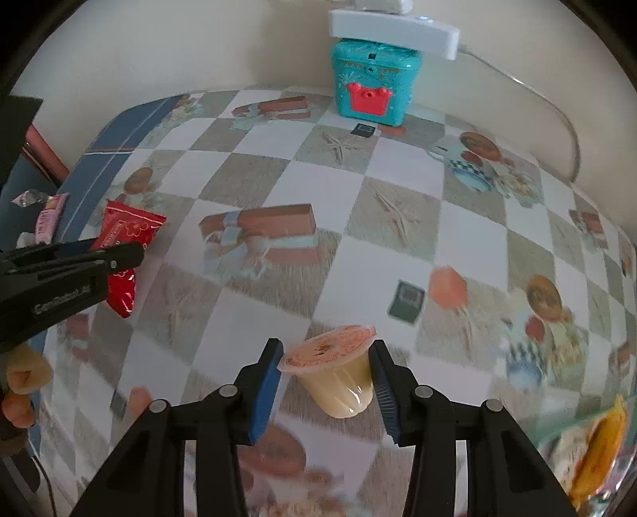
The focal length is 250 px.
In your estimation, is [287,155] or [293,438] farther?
[287,155]

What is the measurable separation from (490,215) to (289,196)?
6.68 inches

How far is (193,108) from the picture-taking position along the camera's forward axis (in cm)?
24.5

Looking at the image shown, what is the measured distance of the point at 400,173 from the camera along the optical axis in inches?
7.25

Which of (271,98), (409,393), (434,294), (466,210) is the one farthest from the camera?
(271,98)

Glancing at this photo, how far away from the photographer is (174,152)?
21.5 centimetres

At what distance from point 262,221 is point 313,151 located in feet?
0.273

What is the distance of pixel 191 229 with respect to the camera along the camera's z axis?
6.92 inches

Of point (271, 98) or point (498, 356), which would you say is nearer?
point (498, 356)

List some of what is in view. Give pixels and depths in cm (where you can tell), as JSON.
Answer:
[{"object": "white power strip", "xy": [393, 29]}, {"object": "small jelly cup", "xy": [339, 370], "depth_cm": 9.2}, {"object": "teal toy box", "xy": [372, 85], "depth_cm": 16.4}]

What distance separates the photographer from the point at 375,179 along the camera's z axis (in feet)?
0.599

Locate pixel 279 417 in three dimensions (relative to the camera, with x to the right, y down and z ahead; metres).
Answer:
(-0.026, 0.083, 0.130)

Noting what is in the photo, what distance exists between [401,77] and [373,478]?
0.299 meters

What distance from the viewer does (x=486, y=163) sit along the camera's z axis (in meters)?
0.189

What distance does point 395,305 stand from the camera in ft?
0.488

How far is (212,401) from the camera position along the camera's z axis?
65 millimetres

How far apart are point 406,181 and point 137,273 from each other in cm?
24.0

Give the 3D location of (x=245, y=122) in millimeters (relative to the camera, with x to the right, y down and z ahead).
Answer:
(-87, -177, 222)
